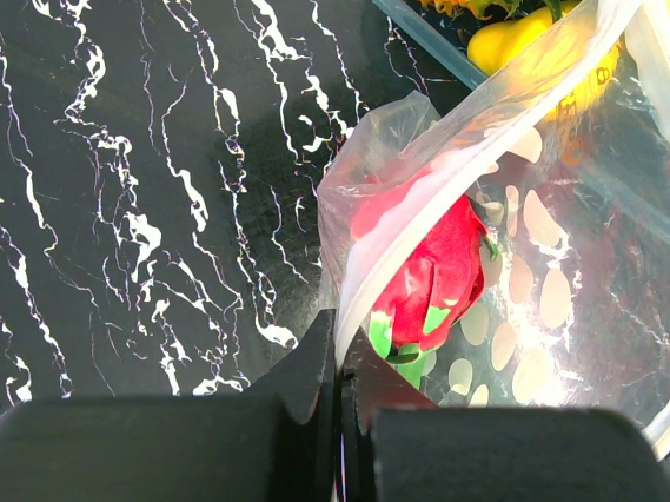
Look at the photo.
pixel (423, 31) distance to camera - 34.1 cm
pixel (311, 298) to pixel (423, 31) dist - 21.8 cm
pixel (112, 391) depth (from camera) - 39.5 cm
pixel (141, 110) → pixel (330, 289) length - 21.6 cm
pixel (35, 93) distance from pixel (112, 391) - 26.7 cm
distance from camera to pixel (35, 93) - 40.5 cm
pixel (141, 110) range from camera - 38.6 cm
